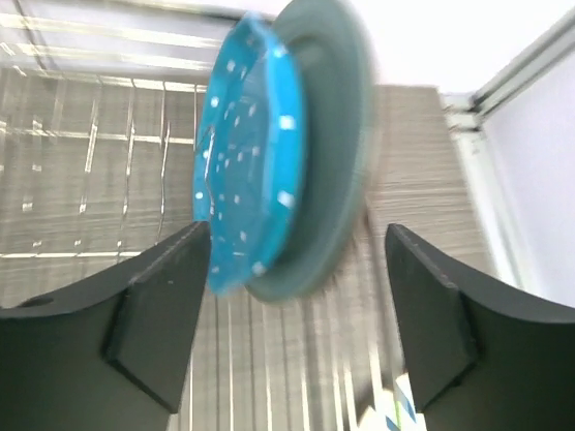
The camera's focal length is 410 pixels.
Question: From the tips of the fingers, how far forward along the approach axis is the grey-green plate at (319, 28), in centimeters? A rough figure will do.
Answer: 16 centimeters.

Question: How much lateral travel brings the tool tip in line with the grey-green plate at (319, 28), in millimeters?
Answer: Right by 12 millimeters.

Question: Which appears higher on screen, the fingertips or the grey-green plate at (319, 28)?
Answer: The grey-green plate at (319, 28).

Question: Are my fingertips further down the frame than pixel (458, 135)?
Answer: Yes.

